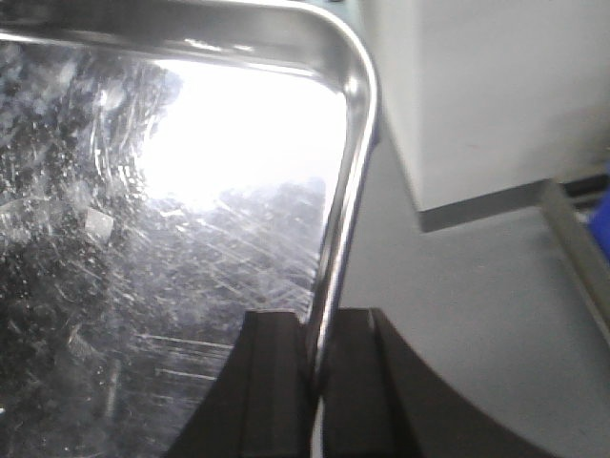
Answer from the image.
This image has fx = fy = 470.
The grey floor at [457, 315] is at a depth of 105.1 cm.
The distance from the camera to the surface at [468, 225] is 120.1 cm.
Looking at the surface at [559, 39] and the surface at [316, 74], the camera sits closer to the surface at [316, 74].
